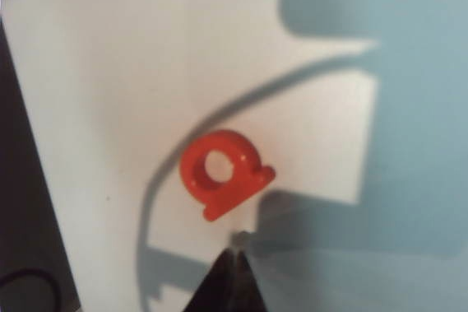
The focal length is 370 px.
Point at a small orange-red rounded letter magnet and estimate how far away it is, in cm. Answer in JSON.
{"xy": [251, 177], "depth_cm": 9.8}
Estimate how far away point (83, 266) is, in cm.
14.0
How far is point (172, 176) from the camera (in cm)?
11.3
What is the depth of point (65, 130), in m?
0.129
